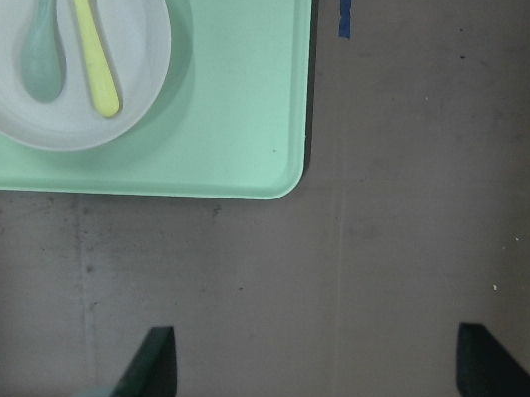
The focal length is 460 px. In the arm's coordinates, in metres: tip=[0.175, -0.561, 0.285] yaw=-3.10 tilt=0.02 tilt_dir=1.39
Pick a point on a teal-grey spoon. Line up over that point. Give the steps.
Teal-grey spoon: pixel (41, 64)
Spot straight below the gripper: (294, 197)
Gap right in the picture ≈ -0.226 m
Gap up in the picture ≈ 0.130 m
Picture right, in the arm's axes = (cos(yaw), sin(yaw)) = (cos(-3.10), sin(-3.10)) = (-0.999, -0.042)
Picture up, in the arm's axes = (-sin(yaw), cos(yaw)) = (0.042, -0.999)
Move = gap right × picture right + gap up × picture up = -0.226 × (-0.999, -0.042) + 0.130 × (0.042, -0.999) = (0.231, -0.120) m
Goal = tip + move = (0.175, -0.561) + (0.231, -0.120) = (0.406, -0.681) m
Length of the move = √(0.231² + (-0.120)²) = 0.260 m
Lined up before the move (within 0.02 m)? 0.260 ≥ 0.02, so no
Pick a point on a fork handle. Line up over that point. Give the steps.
Fork handle: pixel (105, 99)
Spot straight below the gripper: (294, 197)
Gap right in the picture ≈ -0.168 m
Gap up in the picture ≈ 0.097 m
Picture right, in the arm's axes = (cos(yaw), sin(yaw)) = (cos(-3.10), sin(-3.10)) = (-0.999, -0.042)
Picture up, in the arm's axes = (-sin(yaw), cos(yaw)) = (0.042, -0.999)
Move = gap right × picture right + gap up × picture up = -0.168 × (-0.999, -0.042) + 0.097 × (0.042, -0.999) = (0.172, -0.090) m
Goal = tip + move = (0.175, -0.561) + (0.172, -0.090) = (0.347, -0.651) m
Length of the move = √(0.172² + (-0.090)²) = 0.194 m
Lined up before the move (within 0.02 m)? 0.194 ≥ 0.02, so no
